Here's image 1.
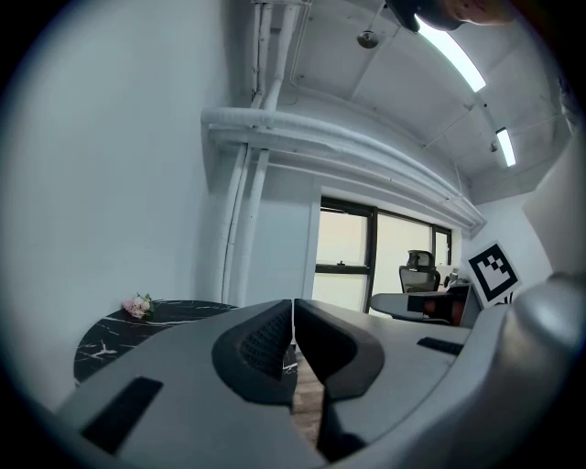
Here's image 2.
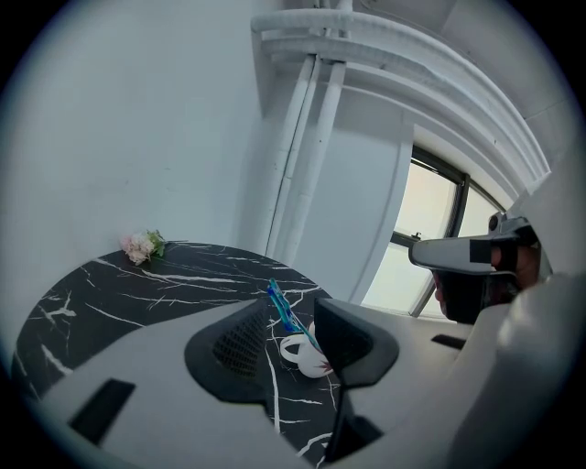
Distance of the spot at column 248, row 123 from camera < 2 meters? yes
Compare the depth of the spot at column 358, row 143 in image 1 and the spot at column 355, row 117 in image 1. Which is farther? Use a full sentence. Depth comparison of the spot at column 358, row 143 in image 1 and the spot at column 355, row 117 in image 1: the farther is the spot at column 355, row 117 in image 1.
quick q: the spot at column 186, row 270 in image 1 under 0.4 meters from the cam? no
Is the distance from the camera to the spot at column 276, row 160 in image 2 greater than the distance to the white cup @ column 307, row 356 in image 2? yes
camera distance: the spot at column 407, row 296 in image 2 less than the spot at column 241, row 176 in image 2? no
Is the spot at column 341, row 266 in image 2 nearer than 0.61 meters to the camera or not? no
